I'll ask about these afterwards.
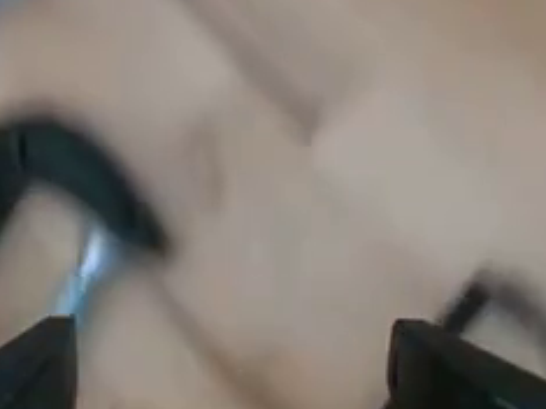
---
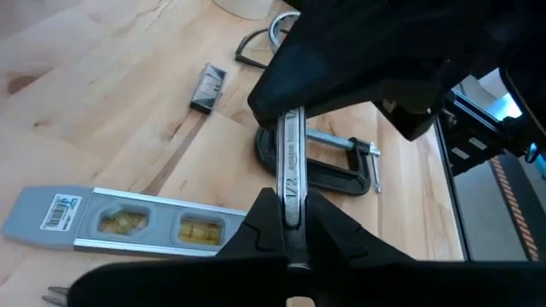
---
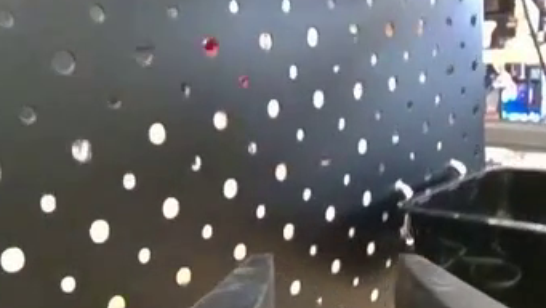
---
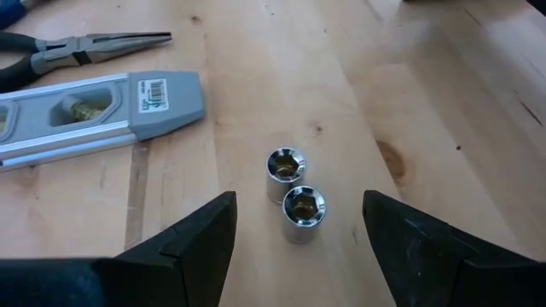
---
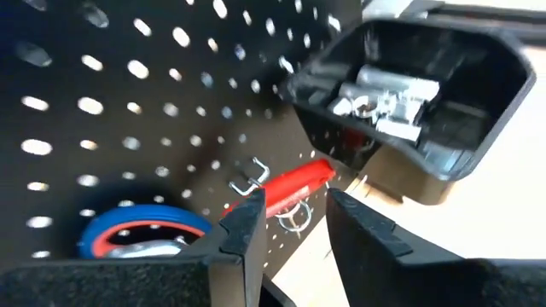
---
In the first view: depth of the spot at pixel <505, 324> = 23 centimeters
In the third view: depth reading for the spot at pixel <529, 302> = 20 centimeters
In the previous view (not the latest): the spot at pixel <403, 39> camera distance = 20 centimeters
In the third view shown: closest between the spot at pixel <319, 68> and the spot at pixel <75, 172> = the spot at pixel <75, 172>
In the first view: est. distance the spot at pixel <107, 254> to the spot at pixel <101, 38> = 8 centimeters
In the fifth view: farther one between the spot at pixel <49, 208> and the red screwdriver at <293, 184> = the red screwdriver at <293, 184>
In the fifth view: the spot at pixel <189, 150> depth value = 15 centimeters
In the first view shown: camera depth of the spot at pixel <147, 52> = 26 centimeters
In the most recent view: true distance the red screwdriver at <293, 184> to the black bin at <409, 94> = 11 centimeters
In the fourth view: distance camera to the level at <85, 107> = 15 centimeters
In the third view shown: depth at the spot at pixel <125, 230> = 17 centimeters
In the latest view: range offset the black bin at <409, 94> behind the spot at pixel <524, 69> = 4 centimeters
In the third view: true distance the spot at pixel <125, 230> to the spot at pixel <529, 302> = 16 centimeters
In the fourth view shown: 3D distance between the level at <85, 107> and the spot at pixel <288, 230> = 13 centimeters
